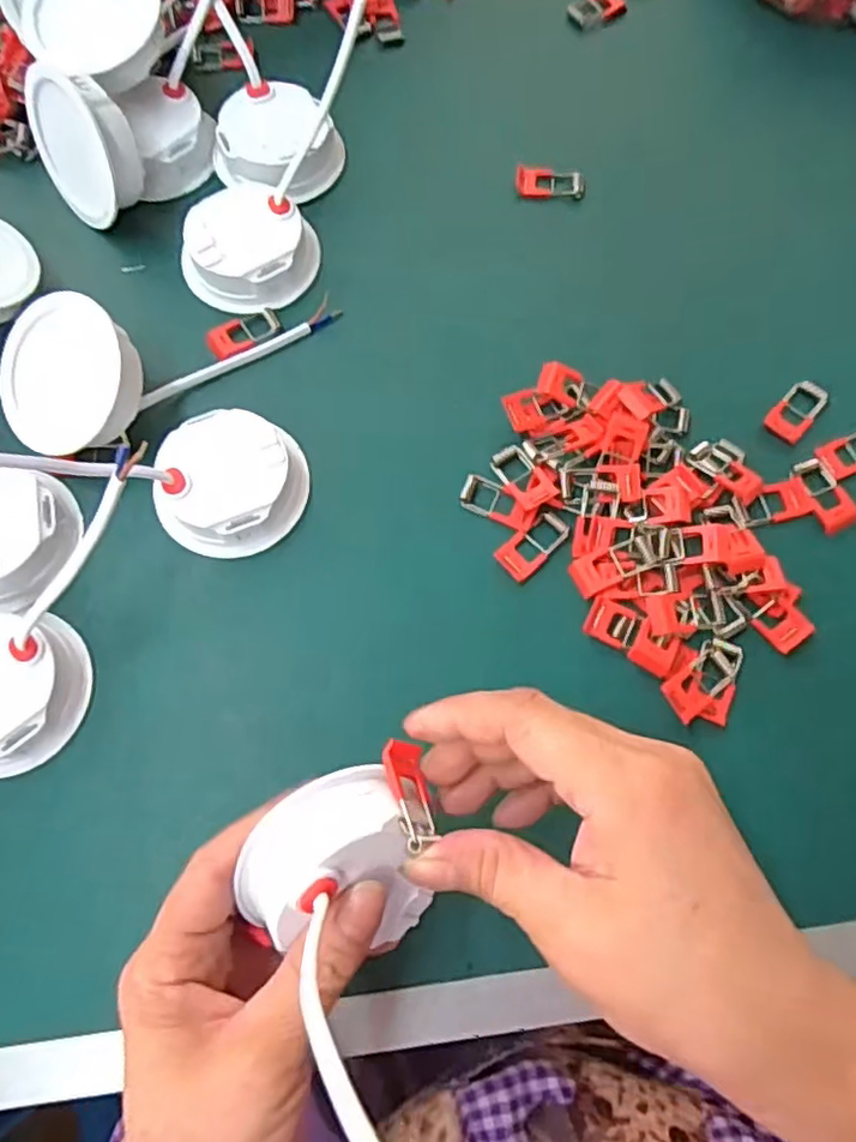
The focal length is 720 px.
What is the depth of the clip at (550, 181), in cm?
40.9
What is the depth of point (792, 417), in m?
0.358
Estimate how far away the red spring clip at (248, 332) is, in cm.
37.3
